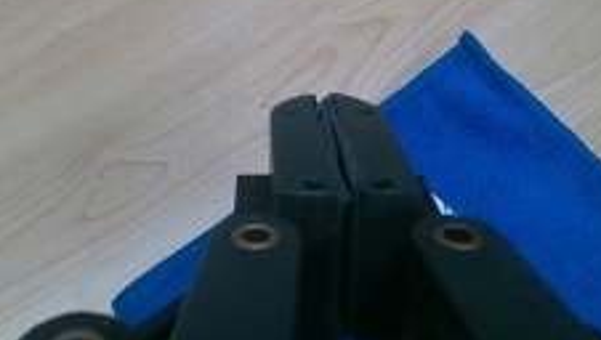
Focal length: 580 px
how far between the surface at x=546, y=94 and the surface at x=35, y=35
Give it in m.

roughly 0.187 m

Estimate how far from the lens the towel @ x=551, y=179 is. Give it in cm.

roughly 20.0 cm

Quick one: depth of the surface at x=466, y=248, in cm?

roughly 7.4 cm

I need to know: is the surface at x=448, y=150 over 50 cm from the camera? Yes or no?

no

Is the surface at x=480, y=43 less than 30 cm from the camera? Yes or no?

yes

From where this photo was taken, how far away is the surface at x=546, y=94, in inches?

roughly 8.5 in

